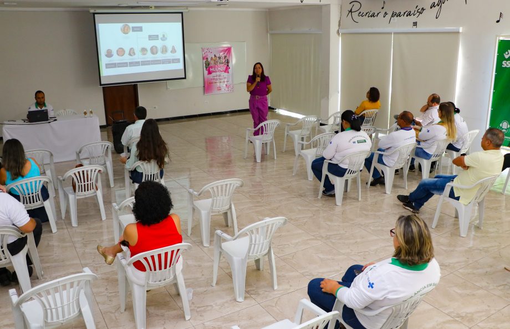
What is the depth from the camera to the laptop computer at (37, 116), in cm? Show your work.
Edge pixels: (26, 117), (48, 115)
Physical span across the line of sight ≈ 36.6 cm
Span in the image = √((48 - 26)² + (117 - 115)²) = 22 px
Focal length ≈ 440 px
Distance from the camera = focal length × physical span / span in the image = 440 × 36.6 / 22 = 732.0 cm
